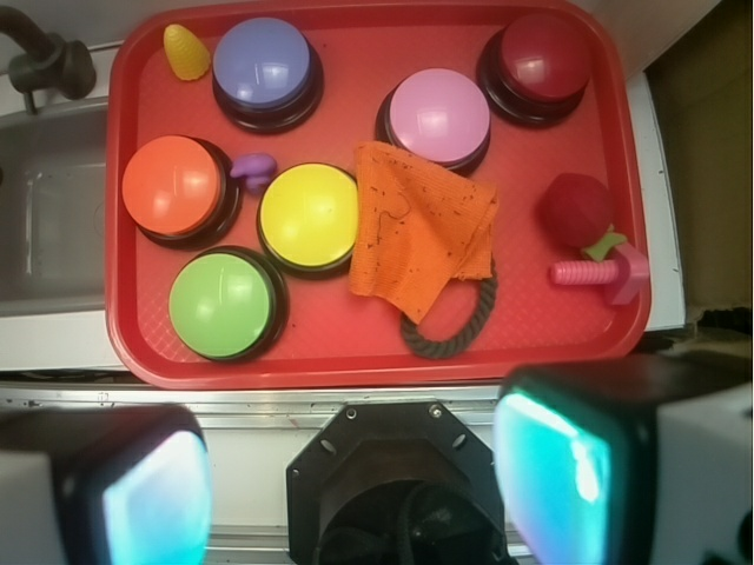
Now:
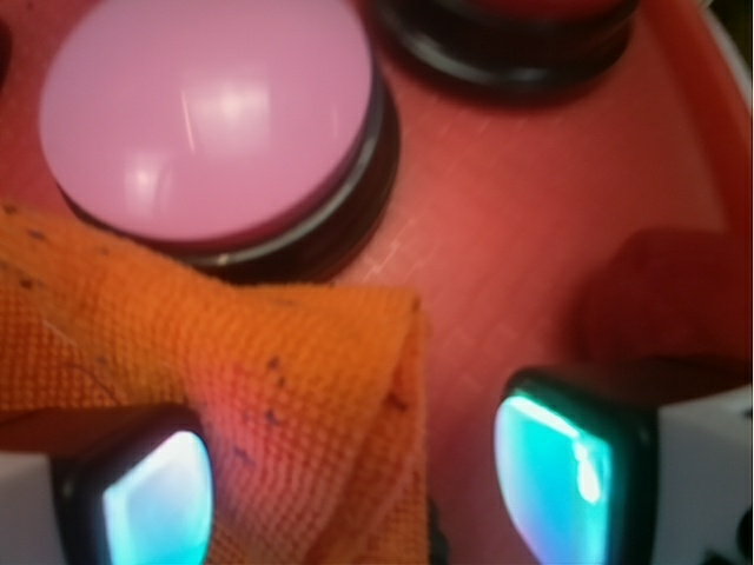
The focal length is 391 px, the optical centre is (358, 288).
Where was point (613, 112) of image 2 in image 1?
[567, 131]
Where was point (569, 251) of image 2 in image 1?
[542, 181]
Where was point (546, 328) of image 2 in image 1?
[530, 205]
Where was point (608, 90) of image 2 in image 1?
[568, 122]
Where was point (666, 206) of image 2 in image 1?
[581, 169]
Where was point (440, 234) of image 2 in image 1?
[498, 171]
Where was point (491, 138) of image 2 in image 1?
[520, 138]
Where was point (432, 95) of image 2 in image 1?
[500, 120]
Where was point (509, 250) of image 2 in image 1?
[521, 178]
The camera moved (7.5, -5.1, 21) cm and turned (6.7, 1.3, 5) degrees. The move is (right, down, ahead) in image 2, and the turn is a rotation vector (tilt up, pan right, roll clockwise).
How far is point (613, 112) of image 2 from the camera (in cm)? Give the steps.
Same point in image 1: (567, 131)
Lens distortion: too large to triangulate
Estimated depth ≈ 11.4 cm
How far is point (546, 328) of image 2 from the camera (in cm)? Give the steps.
Same point in image 1: (530, 205)
Lens distortion: small
Corrected for the turn = (530, 205) rotated by (-6.7, -1.3, -5) degrees = (511, 239)
Parallax in y = 239 − 328 = -89 px
Pixels from centre = 239 − 288 = -49 px
Depth = (focal length × move down − pixels from centre × move ahead) ÷ parallax = (391 × (-5.1) − (-49) × 21) ÷ (-89) = (-1994.1 − (-1029)) ÷ (-89) = -965.1 ÷ (-89) = 10.8 cm
